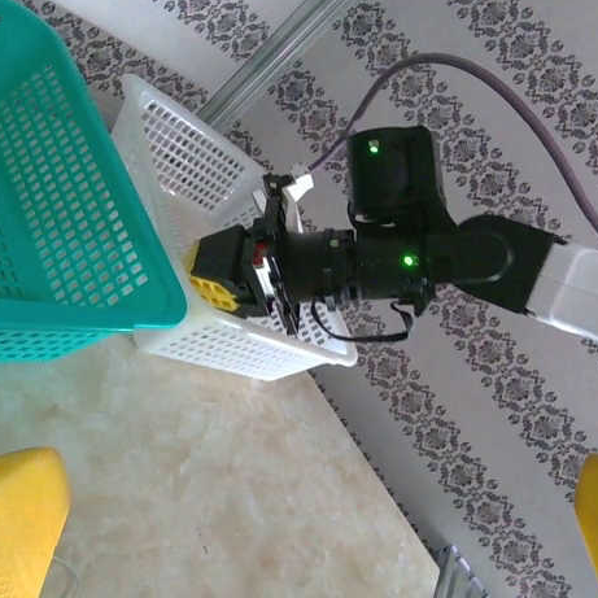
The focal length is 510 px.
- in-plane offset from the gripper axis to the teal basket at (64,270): left by 0.200 m, down by 0.088 m
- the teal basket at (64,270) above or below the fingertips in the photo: above
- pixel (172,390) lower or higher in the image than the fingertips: higher
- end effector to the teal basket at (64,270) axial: 0.292 m
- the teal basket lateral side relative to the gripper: left
